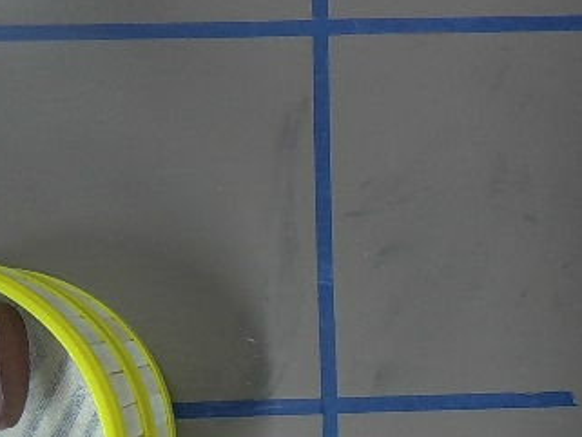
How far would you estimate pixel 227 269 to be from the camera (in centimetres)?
52.4

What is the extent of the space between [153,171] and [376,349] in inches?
6.96

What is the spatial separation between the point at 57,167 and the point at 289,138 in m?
0.144

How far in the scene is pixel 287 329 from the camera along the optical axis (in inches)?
20.36

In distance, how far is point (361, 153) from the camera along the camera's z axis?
0.527 meters

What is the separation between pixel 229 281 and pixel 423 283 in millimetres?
120

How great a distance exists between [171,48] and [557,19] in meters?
0.243

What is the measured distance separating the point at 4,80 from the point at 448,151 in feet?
0.915

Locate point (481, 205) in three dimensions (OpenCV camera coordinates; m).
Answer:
(0.119, -0.008, 0.519)

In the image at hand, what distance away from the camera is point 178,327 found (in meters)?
0.521

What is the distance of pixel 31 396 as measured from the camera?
43.6 cm

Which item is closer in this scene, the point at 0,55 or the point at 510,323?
the point at 510,323

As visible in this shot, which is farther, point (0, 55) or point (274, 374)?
point (0, 55)

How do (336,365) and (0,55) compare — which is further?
(0,55)

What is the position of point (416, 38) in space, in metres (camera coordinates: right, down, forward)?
(0.079, -0.113, 0.533)

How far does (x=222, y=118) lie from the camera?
535 mm

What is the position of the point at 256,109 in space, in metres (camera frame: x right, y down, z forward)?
(-0.021, -0.067, 0.534)

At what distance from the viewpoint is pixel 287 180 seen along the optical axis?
0.528 m

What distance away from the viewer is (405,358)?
0.511m

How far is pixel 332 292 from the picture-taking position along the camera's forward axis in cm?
51.8

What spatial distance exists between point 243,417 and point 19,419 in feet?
0.446
